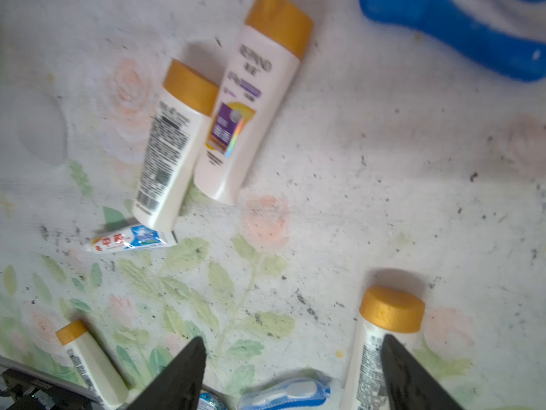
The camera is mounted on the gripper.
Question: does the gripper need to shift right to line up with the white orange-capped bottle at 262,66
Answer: no

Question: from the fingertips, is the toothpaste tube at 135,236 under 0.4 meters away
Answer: yes

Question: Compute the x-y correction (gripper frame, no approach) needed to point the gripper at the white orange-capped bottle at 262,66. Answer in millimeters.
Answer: left 18 millimeters, up 100 millimeters

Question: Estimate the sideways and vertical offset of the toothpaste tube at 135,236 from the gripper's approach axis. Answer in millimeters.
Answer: left 152 millimeters, down 29 millimeters

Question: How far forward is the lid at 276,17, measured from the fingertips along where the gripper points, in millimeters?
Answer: 96 millimeters

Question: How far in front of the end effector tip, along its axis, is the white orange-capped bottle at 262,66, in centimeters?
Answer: 9.4 centimeters

